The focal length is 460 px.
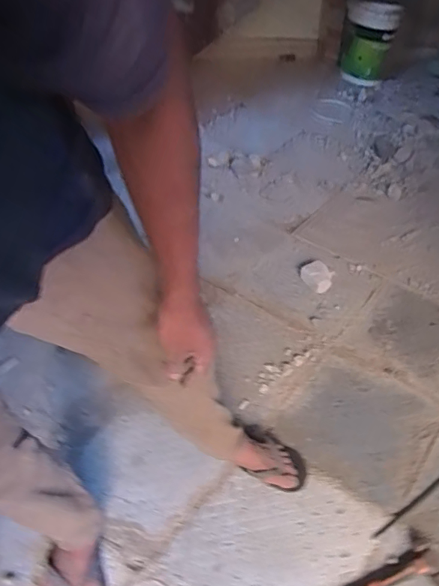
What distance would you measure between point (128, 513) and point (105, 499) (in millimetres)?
63

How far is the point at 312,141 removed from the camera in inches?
88.06

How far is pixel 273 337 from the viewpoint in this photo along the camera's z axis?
1348mm

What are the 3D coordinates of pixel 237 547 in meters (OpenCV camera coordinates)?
(0.038, 0.549, 0.894)

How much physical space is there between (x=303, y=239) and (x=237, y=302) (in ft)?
1.392

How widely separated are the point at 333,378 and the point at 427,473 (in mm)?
363

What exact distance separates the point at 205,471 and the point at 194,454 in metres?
0.048

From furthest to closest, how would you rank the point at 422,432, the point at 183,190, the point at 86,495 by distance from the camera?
the point at 422,432 > the point at 86,495 > the point at 183,190

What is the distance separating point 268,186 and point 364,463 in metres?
1.274

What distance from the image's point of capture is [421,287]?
1470mm

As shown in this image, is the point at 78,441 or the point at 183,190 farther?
the point at 78,441

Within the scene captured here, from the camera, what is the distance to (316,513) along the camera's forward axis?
0.933 m

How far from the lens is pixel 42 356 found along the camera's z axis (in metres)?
1.339

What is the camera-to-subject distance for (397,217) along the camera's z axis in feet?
5.896

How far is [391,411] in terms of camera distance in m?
1.121

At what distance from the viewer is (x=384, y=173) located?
200.4 centimetres

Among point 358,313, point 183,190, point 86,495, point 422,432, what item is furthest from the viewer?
point 358,313

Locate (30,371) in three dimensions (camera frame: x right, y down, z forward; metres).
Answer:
(-0.473, 0.228, 1.296)

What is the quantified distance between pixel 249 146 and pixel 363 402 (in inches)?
56.21

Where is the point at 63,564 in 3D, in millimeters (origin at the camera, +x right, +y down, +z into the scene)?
(-295, 527, 857)

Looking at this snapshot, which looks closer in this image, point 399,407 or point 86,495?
point 86,495

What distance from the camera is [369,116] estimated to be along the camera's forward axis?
2397 millimetres

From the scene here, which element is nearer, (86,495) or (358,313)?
(86,495)
